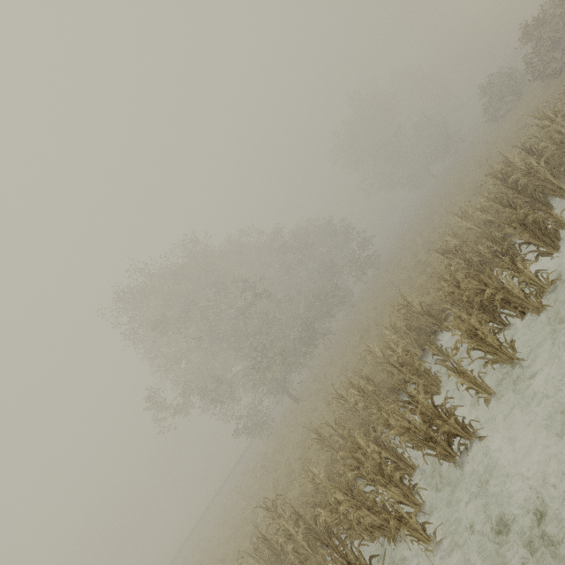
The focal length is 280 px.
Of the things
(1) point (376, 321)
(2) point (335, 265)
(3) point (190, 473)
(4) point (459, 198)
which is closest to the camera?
(1) point (376, 321)

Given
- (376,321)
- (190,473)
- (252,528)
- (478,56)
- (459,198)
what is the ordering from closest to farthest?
1. (252,528)
2. (376,321)
3. (459,198)
4. (190,473)
5. (478,56)

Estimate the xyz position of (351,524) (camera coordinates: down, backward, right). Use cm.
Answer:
(507, -591, 145)

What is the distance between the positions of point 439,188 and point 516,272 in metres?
32.8

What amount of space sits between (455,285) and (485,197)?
461 centimetres

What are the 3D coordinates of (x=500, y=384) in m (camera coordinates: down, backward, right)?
(2.29, -6.35, 4.91)

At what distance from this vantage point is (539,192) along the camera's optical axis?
8422 mm

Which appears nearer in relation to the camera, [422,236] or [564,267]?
[564,267]

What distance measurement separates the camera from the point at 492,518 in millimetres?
4781

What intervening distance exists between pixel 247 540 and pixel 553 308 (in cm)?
1400

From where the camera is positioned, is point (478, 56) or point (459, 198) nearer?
point (459, 198)

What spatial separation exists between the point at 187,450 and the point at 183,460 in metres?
2.17

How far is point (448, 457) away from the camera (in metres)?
5.66

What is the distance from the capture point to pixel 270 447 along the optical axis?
70.7 ft

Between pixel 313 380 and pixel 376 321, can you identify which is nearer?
pixel 376 321

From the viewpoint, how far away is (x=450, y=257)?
10102mm

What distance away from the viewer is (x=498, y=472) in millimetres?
5184

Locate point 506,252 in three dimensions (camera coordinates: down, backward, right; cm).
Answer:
(-81, -748, 592)
